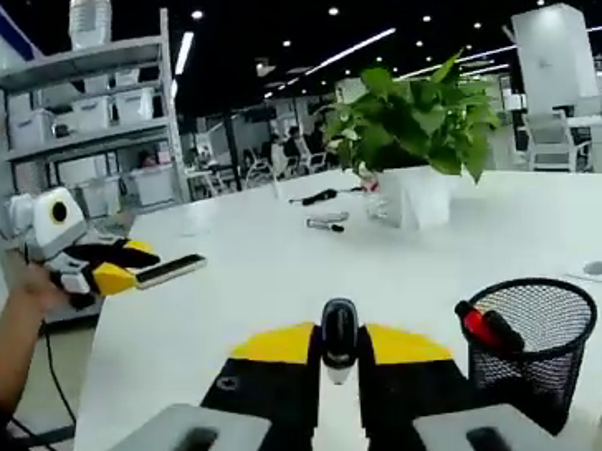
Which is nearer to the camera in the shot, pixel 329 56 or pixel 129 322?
pixel 129 322

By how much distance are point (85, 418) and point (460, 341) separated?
389 millimetres

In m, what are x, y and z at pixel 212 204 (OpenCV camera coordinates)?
(-0.406, -0.091, 1.568)

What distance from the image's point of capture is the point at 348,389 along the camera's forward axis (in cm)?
29.0

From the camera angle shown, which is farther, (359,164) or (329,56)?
(329,56)

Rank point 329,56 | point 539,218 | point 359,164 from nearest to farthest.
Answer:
point 539,218 < point 359,164 < point 329,56

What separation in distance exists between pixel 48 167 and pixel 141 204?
185.6 centimetres

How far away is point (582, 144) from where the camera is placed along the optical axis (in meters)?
2.126

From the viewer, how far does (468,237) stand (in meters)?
0.571

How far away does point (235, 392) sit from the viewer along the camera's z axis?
0.073 m

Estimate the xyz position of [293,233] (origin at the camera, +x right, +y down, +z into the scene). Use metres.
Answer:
(-0.018, 0.020, 0.849)

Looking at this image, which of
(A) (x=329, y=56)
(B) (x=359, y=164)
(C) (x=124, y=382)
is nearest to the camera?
(C) (x=124, y=382)

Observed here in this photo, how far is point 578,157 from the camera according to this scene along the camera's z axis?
2257mm

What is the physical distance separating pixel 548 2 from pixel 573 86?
147.2cm

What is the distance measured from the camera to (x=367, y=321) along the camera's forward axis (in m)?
0.398

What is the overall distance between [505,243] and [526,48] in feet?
16.642

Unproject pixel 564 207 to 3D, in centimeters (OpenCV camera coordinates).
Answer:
(54.0, -1.5, 56.9)

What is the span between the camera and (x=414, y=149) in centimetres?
58.3

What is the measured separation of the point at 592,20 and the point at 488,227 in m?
6.290

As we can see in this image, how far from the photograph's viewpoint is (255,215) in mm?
1151

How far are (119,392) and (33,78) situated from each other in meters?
2.643

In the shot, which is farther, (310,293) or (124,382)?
(310,293)

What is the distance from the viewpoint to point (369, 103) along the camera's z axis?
63.5 cm
